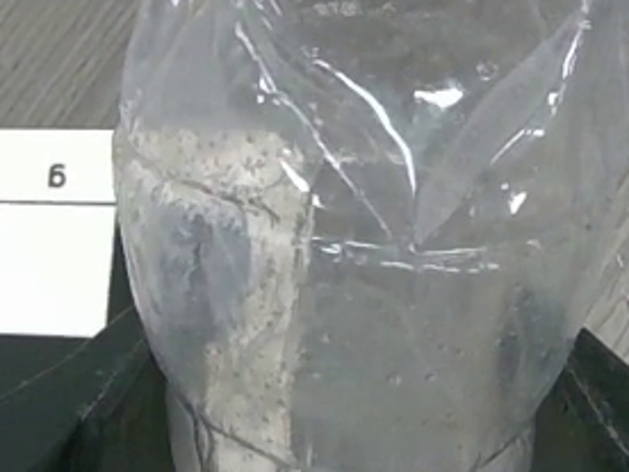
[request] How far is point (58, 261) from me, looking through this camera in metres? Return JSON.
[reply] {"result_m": 0.277}
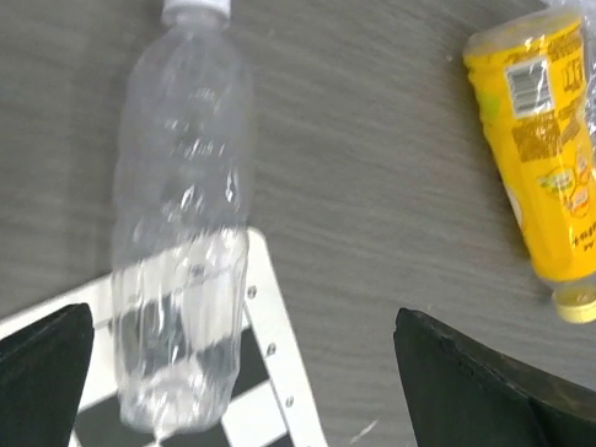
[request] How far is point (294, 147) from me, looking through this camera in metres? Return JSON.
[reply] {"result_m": 0.311}
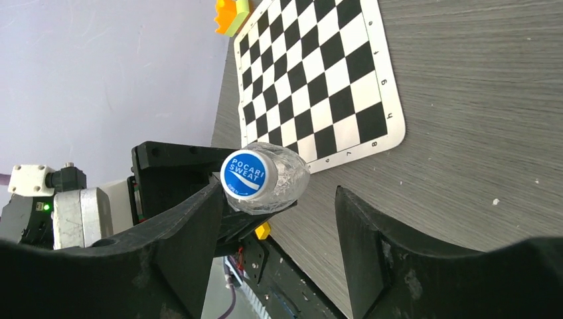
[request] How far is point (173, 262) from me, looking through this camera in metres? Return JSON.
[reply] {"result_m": 0.086}
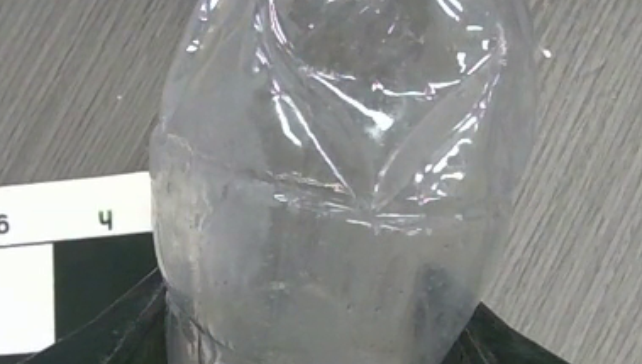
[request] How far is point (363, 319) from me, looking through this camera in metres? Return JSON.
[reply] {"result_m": 0.091}
